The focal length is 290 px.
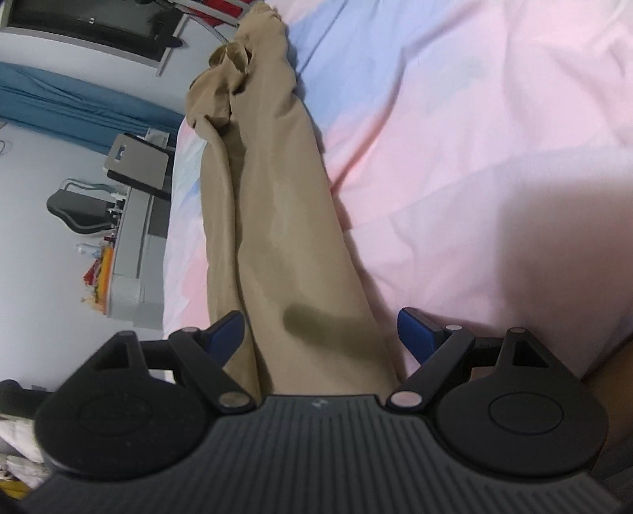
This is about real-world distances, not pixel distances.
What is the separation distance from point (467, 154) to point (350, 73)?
132 mm

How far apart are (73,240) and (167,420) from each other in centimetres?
178.5

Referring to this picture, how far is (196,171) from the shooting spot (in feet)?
1.592

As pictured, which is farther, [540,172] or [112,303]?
[112,303]

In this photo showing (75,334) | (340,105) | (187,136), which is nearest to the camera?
(340,105)

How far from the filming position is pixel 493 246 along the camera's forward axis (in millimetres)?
103

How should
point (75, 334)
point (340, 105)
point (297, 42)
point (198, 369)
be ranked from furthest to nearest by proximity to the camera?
1. point (75, 334)
2. point (297, 42)
3. point (340, 105)
4. point (198, 369)

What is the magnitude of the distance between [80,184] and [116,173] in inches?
24.89

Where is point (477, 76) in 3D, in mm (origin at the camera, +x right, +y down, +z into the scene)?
(81, -88, 118)

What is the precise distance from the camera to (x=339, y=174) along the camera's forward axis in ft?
0.612

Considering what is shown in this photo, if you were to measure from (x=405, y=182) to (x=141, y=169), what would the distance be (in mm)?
1501

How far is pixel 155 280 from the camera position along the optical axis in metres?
1.156

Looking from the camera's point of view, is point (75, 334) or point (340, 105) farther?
point (75, 334)

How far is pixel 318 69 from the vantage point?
239mm

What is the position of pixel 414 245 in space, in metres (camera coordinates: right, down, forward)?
(0.044, 0.000, 0.135)

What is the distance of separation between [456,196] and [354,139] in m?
0.086

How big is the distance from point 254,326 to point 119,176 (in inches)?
53.28

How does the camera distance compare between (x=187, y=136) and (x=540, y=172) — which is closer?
(x=540, y=172)

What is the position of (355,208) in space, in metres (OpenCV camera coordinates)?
(0.020, -0.022, 0.172)

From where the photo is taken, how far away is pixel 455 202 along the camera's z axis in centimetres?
12.1

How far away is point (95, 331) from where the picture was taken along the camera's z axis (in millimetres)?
1095

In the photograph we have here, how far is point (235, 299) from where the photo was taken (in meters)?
0.223

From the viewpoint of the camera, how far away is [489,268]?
0.103 meters
